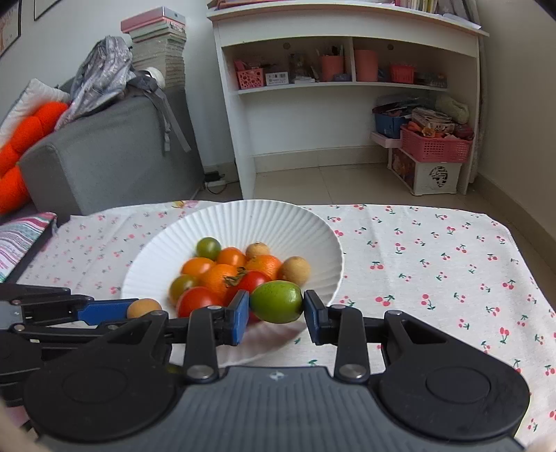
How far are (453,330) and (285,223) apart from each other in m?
0.201

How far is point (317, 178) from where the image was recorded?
3.886ft

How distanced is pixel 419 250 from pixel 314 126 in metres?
1.081

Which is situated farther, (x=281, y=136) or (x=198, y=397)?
(x=281, y=136)

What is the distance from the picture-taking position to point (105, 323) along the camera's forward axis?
4.98 inches

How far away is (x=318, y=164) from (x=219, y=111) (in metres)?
0.567

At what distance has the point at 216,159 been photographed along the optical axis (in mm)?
1228

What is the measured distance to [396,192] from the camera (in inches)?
39.93

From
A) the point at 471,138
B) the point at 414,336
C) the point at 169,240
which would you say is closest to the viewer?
the point at 414,336

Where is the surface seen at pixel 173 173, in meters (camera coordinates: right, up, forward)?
(-0.373, 0.230, 0.881)

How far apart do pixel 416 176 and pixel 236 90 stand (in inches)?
31.30

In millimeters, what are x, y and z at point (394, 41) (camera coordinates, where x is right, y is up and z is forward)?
(562, 922, 868)

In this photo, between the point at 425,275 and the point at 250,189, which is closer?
the point at 425,275

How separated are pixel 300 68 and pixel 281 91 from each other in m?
0.167

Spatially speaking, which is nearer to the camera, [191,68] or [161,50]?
[161,50]

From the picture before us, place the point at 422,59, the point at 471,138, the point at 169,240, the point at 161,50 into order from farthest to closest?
1. the point at 422,59
2. the point at 471,138
3. the point at 161,50
4. the point at 169,240

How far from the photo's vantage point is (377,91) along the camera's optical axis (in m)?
1.056

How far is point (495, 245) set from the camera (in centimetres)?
23.1

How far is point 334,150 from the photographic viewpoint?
1.242 meters

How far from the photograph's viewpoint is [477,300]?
0.187 m

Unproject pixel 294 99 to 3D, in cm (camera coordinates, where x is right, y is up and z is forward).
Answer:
(8.9, 64.6, 109.9)

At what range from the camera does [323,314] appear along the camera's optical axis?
0.102 m

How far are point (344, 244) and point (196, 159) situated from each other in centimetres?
99.1
